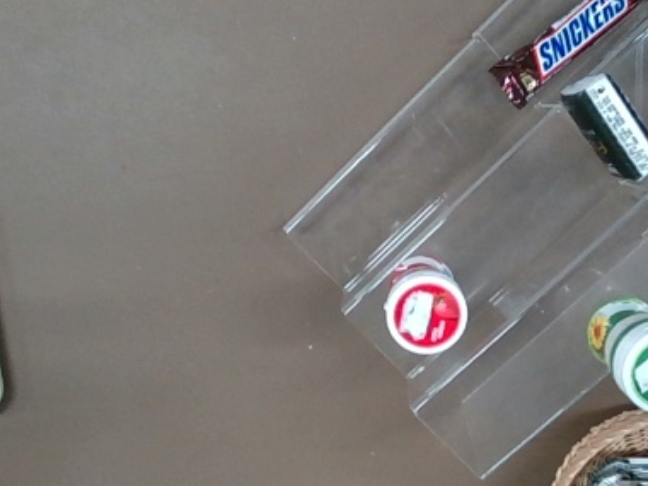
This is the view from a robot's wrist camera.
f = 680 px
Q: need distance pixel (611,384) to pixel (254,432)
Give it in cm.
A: about 33.2 centimeters
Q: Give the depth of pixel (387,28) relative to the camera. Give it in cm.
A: about 55.6 centimeters
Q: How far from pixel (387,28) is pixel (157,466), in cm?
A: about 44.5 centimeters
